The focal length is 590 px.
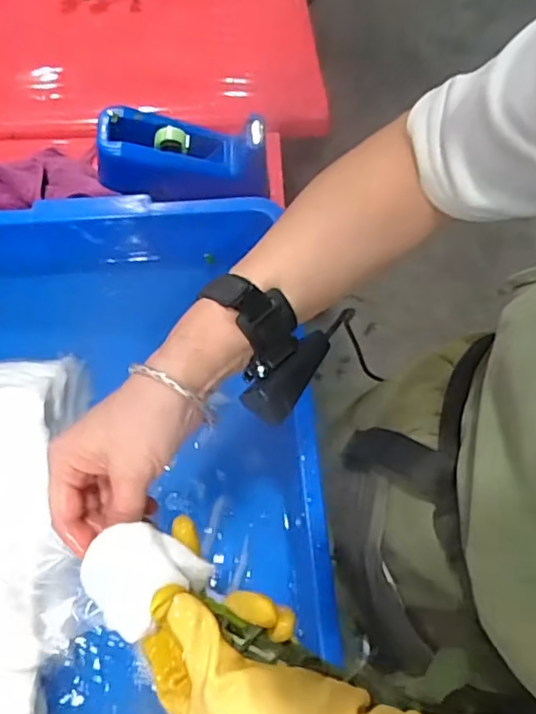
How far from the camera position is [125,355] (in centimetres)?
73.9

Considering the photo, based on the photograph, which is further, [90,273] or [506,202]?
[90,273]

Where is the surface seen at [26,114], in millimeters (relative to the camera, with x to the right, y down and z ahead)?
(-386, -380, 885)

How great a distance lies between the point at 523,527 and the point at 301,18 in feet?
2.688

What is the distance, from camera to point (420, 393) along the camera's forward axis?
48.3cm

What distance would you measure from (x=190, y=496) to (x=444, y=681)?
0.269 m

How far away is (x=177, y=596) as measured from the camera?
0.317m

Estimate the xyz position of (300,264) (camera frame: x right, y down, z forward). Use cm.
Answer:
(1.6, -5.7, 37.4)

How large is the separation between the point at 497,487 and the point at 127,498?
20.3 centimetres

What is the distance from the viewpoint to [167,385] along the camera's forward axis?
34.0 centimetres

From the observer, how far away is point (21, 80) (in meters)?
0.891

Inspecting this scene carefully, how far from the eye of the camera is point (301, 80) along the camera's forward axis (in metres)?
0.835

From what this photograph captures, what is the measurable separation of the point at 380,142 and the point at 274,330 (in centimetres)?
13.7

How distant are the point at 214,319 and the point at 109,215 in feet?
0.957

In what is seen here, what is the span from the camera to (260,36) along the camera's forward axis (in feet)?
2.893

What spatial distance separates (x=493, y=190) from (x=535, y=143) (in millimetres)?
52

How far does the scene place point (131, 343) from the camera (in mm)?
734

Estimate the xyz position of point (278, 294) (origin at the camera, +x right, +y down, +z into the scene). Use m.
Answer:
(0.002, -0.038, 0.373)

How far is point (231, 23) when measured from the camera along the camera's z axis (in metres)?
0.873
